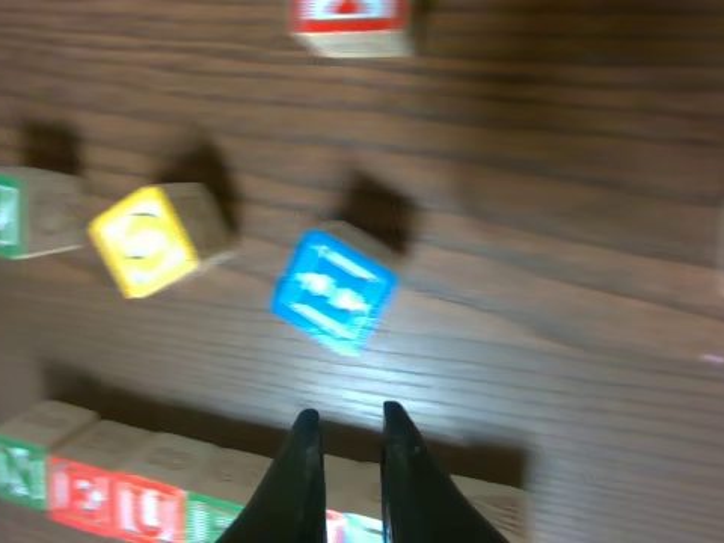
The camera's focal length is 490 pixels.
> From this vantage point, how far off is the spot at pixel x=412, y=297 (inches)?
7 in
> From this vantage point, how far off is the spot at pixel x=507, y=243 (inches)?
6 in
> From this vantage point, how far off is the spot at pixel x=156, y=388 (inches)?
8 in
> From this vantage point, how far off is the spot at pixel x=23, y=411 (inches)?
9 in
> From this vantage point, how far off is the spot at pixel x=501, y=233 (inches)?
6 in
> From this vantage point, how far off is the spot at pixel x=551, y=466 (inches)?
7 in
